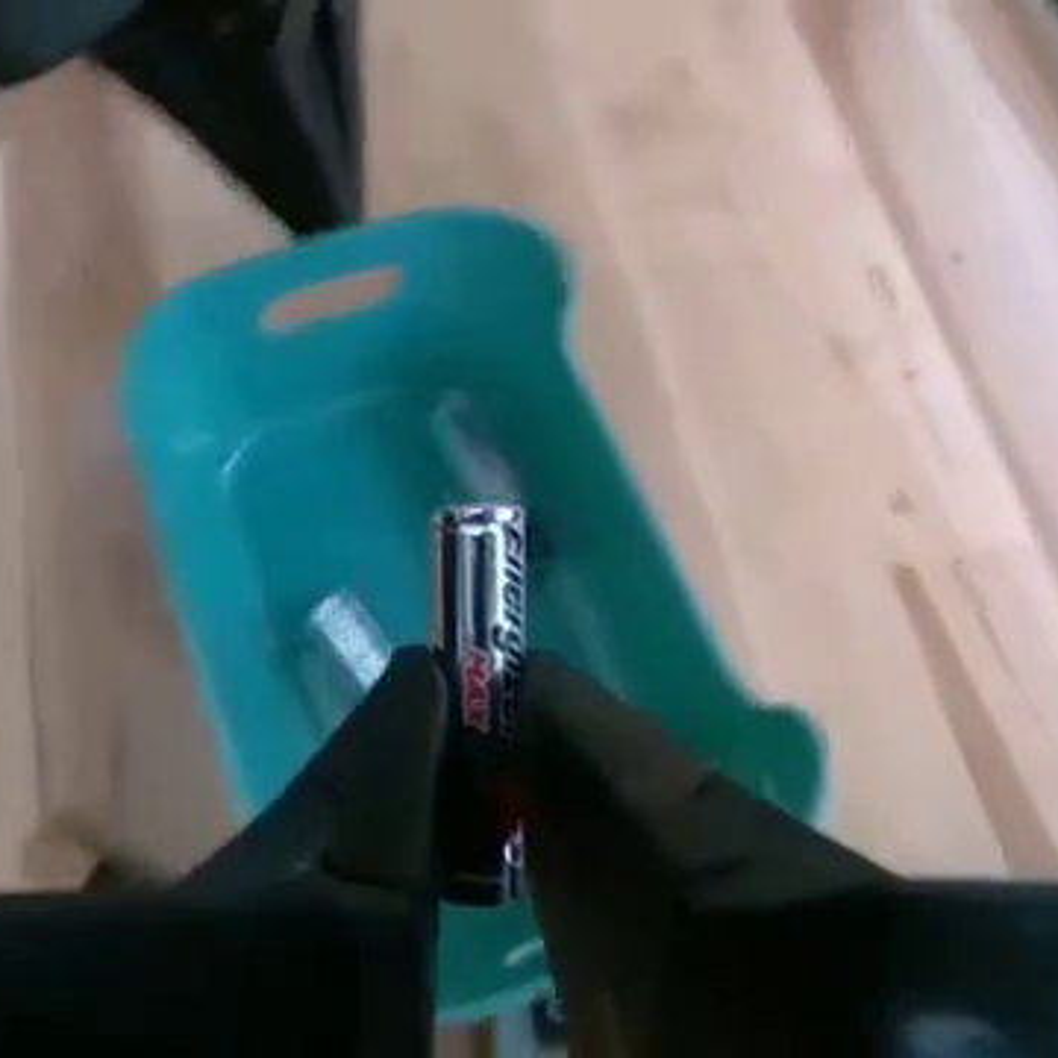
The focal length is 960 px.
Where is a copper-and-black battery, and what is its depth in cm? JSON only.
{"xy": [480, 533], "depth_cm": 9.9}
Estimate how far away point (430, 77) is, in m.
0.308
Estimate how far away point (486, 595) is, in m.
0.098
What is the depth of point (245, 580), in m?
0.235
